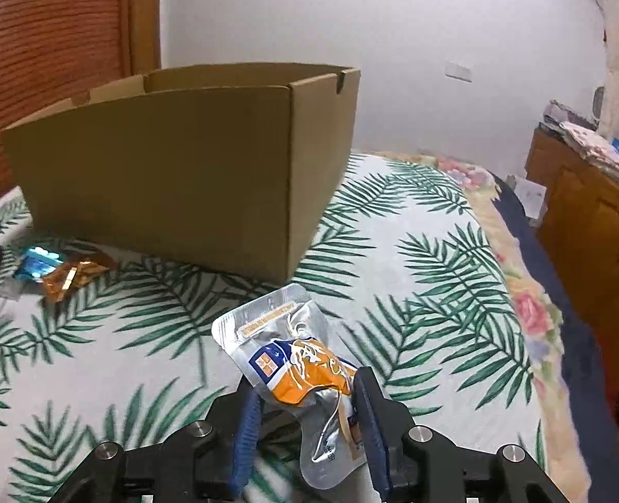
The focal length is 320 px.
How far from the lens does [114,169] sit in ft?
0.586

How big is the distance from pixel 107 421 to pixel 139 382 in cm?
2.9

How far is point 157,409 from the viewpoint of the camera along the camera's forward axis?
0.421ft

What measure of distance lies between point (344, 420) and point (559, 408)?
552mm

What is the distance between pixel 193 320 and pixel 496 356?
0.187 metres

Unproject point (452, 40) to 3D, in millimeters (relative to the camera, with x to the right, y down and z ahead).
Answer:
(843, -1299, 1449)

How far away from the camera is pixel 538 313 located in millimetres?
549

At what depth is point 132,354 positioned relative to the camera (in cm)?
15.2

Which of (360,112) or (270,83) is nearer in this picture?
(270,83)

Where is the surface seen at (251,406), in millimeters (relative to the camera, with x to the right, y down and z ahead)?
(-18, 46, 86)

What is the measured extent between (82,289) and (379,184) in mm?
310

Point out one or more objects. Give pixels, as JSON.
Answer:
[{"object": "wooden slatted headboard", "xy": [34, 51]}]

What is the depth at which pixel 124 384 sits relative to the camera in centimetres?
13.6

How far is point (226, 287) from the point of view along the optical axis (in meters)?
0.201

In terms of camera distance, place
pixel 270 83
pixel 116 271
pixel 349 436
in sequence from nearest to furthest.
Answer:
pixel 349 436 → pixel 116 271 → pixel 270 83

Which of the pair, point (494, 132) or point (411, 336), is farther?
point (494, 132)

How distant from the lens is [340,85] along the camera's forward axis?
0.748ft

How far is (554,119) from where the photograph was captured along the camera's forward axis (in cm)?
136.3
